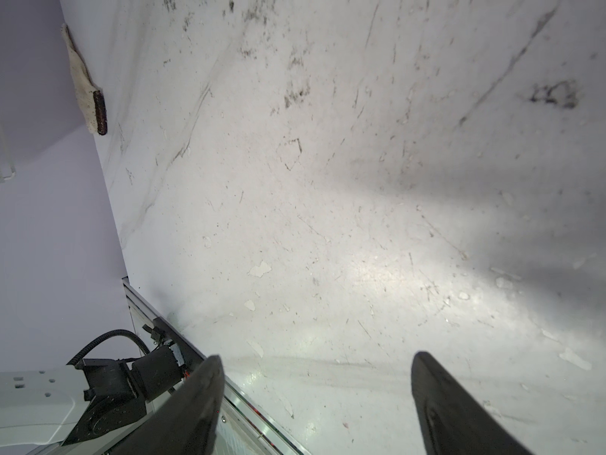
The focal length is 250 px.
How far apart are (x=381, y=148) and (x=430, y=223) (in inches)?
1.76

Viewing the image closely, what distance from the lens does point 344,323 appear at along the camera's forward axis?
0.182 meters

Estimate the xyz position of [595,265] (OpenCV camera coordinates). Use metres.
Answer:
(0.109, 0.013, 0.089)

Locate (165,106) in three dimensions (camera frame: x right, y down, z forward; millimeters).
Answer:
(-151, -125, 289)

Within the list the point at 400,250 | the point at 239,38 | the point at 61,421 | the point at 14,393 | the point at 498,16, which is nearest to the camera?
the point at 498,16

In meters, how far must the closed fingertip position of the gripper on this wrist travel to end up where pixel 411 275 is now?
0.075

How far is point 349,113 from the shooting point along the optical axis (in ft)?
0.466

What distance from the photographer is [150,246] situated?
0.429 metres

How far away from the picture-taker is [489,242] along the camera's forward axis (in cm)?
11.1

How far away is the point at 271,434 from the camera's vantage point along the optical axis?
0.300 m

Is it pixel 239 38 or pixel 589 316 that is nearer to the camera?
pixel 589 316

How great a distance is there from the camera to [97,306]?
2.061ft

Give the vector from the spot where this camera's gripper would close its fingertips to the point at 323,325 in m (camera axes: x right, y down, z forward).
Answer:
(0.011, 0.021, 0.102)

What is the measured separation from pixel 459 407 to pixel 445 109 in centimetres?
10.6

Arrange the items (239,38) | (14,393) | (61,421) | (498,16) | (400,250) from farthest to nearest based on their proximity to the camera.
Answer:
(61,421) > (14,393) > (239,38) > (400,250) > (498,16)

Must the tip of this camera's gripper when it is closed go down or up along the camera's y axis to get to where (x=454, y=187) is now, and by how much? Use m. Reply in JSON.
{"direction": "up", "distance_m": 0.067}

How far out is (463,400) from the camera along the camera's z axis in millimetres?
68

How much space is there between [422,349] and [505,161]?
0.336 ft

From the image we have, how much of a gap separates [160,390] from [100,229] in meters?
0.383

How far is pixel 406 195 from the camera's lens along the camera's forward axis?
0.131 meters

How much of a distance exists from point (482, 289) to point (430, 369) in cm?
5.9

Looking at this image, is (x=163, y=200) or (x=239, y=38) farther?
(x=163, y=200)

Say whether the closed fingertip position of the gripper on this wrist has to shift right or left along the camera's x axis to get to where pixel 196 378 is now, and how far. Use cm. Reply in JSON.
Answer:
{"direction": "left", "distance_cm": 3.9}

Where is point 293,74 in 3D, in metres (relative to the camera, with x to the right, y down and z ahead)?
(-0.006, -0.091, 0.162)

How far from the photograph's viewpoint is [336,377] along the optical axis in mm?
201

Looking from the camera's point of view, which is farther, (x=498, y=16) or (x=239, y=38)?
(x=239, y=38)

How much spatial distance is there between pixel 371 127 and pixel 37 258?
70.9 centimetres
